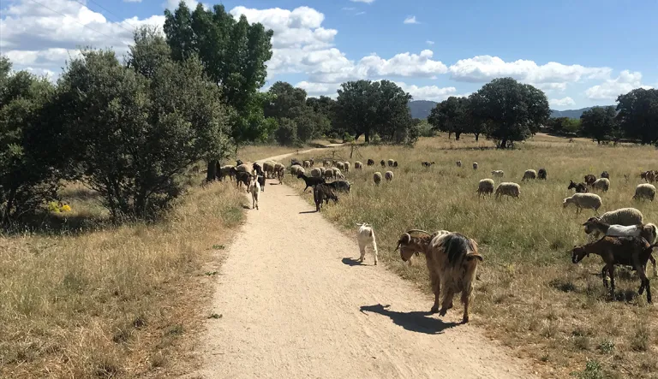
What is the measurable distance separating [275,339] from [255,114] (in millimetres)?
24079

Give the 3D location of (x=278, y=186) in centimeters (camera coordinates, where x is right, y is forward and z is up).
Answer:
(-317, 2659, 16)

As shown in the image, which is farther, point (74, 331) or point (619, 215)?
point (619, 215)

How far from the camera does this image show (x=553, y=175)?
27.2 metres

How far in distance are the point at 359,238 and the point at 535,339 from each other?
16.1ft

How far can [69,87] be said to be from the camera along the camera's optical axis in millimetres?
15328

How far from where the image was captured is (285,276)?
372 inches

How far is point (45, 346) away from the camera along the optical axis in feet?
18.8

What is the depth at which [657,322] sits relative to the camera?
21.9 feet

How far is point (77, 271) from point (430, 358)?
22.8 feet

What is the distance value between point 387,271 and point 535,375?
4520mm

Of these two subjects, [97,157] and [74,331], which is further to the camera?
[97,157]

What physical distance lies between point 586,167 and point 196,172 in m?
29.5

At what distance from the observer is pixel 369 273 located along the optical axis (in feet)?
31.7

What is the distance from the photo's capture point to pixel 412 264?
9844 millimetres

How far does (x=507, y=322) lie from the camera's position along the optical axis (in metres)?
6.79

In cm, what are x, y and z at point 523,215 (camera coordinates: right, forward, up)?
(600, 1314, -79)

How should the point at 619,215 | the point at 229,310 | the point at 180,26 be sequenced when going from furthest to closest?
the point at 180,26 → the point at 619,215 → the point at 229,310

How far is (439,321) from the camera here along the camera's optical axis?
701 centimetres

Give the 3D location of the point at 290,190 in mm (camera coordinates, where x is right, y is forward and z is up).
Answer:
(-2218, 24859, -50)

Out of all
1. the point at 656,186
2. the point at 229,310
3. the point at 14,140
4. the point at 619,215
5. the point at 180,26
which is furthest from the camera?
the point at 180,26

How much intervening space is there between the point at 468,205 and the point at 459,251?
891 cm

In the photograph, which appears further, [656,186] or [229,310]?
[656,186]
